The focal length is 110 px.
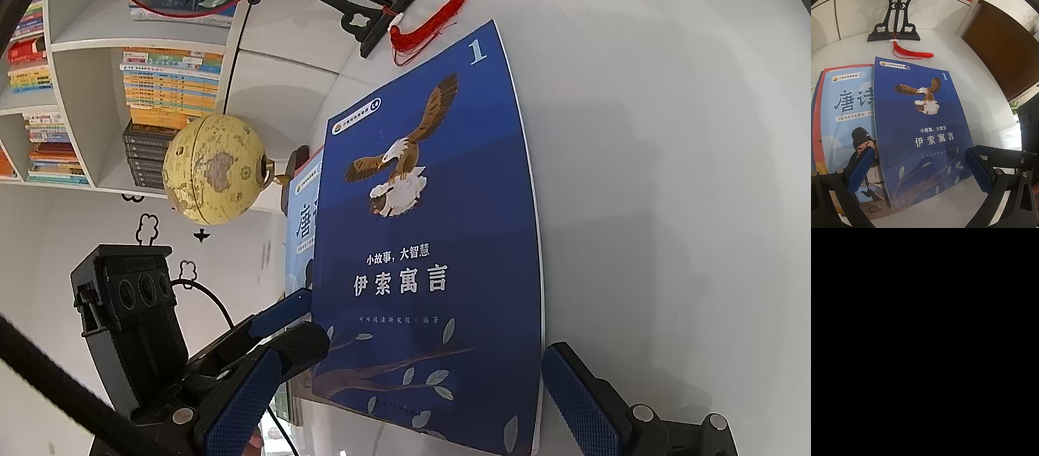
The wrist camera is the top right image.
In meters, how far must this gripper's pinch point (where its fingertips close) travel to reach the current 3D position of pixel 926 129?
0.028

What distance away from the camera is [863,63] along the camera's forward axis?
7.65 inches

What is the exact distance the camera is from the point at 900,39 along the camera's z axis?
0.256 meters

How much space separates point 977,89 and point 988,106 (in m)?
0.052

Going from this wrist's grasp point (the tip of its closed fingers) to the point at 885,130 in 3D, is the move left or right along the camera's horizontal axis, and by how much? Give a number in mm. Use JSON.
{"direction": "left", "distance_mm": 39}

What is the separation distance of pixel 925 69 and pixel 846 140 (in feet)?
0.620

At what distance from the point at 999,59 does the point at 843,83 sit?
1.483 feet

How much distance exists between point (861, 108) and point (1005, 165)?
0.592ft

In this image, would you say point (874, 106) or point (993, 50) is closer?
point (874, 106)

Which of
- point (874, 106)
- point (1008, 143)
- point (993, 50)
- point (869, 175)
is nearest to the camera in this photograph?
point (869, 175)

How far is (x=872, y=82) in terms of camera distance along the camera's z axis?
0.140 metres

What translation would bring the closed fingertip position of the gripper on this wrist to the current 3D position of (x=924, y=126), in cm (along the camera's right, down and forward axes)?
(0.7, -2.1, 2.3)

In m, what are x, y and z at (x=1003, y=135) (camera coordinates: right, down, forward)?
(0.216, 0.056, 0.233)

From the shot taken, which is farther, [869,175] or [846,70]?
[846,70]

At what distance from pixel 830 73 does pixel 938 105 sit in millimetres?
189

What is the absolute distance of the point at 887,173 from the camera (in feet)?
0.334

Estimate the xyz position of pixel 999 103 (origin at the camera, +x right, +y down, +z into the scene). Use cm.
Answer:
(22.9, -3.2, 27.4)

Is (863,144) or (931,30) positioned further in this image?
(931,30)

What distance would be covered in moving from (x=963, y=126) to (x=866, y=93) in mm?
170

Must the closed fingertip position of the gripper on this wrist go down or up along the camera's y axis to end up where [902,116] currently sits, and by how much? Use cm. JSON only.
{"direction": "up", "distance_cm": 3.5}

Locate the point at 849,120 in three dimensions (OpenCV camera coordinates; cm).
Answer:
(-9.0, 0.8, 10.7)

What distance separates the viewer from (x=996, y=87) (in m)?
0.303

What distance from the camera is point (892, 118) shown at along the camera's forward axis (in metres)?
0.131

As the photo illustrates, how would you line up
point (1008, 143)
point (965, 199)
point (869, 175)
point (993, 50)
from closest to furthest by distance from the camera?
point (869, 175), point (965, 199), point (1008, 143), point (993, 50)

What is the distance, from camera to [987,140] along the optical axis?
208 mm

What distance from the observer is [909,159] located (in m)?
0.121

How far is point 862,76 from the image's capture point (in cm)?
13.6
